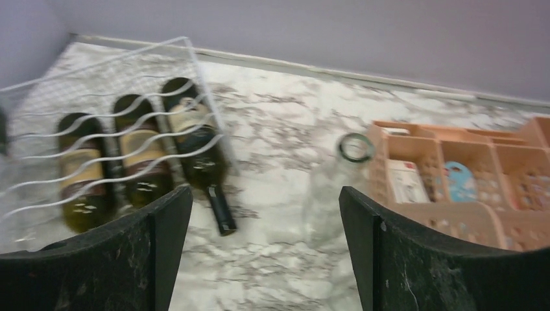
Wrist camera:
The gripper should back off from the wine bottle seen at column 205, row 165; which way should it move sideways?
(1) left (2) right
2
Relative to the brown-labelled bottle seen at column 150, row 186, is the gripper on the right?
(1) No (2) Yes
2
